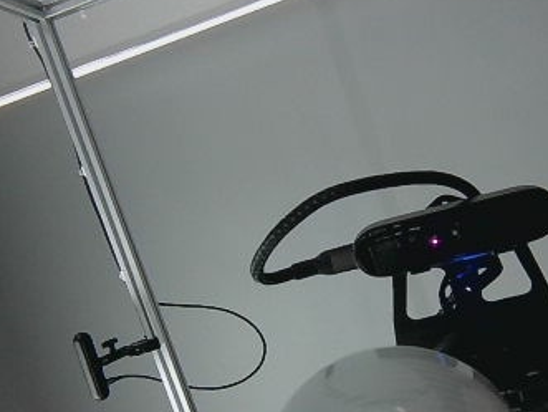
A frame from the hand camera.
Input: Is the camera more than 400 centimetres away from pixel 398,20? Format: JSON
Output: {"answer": false}
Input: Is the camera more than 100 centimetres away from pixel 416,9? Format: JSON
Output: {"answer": true}
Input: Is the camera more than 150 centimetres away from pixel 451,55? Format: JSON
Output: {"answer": true}
